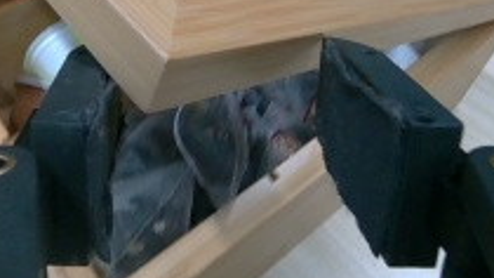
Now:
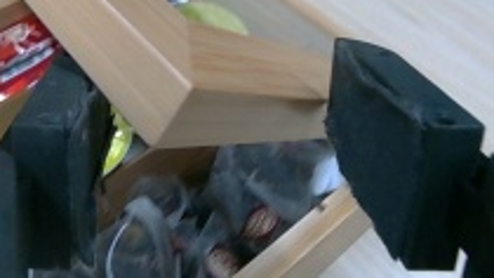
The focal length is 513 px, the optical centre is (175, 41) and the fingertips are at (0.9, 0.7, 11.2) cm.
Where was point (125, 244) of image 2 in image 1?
[190, 115]
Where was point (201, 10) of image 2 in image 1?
out of view
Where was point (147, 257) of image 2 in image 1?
[213, 130]
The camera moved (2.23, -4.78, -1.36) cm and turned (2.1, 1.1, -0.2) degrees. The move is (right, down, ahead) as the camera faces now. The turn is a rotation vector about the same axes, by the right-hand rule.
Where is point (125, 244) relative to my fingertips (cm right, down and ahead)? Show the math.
Match in image 1: (190, 115)
Lens distortion: small
Without the rotation = (190, 115) rotated by (-2.1, -1.1, 0.2) degrees = (180, 134)
Shift in y = 134 - 244 = -110 px
Pixels from centre = 134 - 41 = 93 px
Depth = (focal length * move down - pixels from centre * move ahead) / shift = (513 * (-4.78) - 93 * (-1.36)) / (-110) = (-2452.14 - (-126.48)) / (-110) = -2325.66 / (-110) = 21.1 cm
Right of the camera = (x - centre x) * depth / focal length = (125 - 175) * 21.1 / 513 = -2.1 cm
Down from the camera = (y - centre y) * depth / focal length = (244 - 41) * 21.1 / 513 = 8.3 cm
From the fingertips = (right, down, depth) - fingertips = (-2.1, 8.3, 21.1) - (0.9, 0.7, 11.2) = (-3.0, 7.6, 9.9) cm
Between the fingers? no
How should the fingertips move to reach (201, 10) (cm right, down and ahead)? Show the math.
Match in image 1: out of view, so can't triangulate
Depth by eye: about 30.6 cm
Right of the camera = (x - centre x) * depth / focal length = (201 - 175) * 30.6 / 513 = 1.6 cm
Down from the camera = (y - centre y) * depth / focal length = (10 - 41) * 30.6 / 513 = -1.8 cm
From the fingertips = (right, down, depth) - fingertips = (1.6, -1.8, 30.6) - (0.9, 0.7, 11.2) = (0.7, -2.5, 19.4) cm
Between the fingers? no
